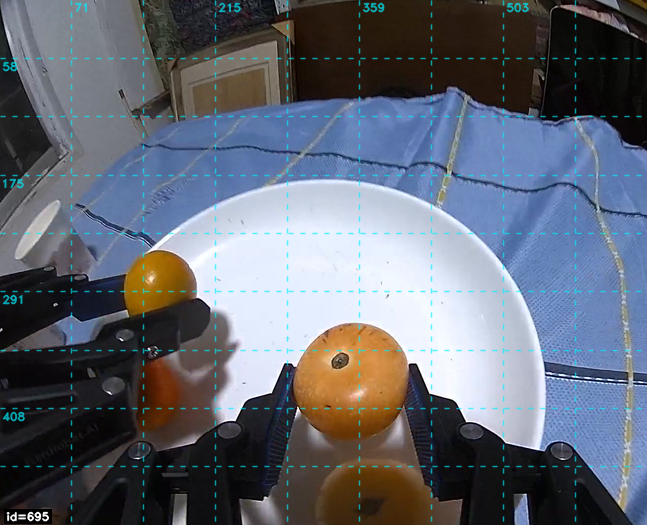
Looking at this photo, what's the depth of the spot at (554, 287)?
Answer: 0.159 m.
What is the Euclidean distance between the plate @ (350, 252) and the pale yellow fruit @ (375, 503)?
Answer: 0.146 m.
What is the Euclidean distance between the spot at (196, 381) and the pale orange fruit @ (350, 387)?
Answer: 0.111 m.
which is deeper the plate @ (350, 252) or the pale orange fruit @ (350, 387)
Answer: The plate.
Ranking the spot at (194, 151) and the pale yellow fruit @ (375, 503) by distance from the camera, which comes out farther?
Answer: The spot at (194, 151).
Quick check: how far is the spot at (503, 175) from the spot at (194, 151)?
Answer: 0.386 m.
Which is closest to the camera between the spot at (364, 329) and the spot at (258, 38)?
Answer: The spot at (364, 329).
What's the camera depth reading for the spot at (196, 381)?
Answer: 0.162 m.
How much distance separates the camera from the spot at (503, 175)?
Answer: 0.238 m.
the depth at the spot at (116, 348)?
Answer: 0.082 m.
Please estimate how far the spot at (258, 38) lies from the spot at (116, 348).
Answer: 1.249 m.
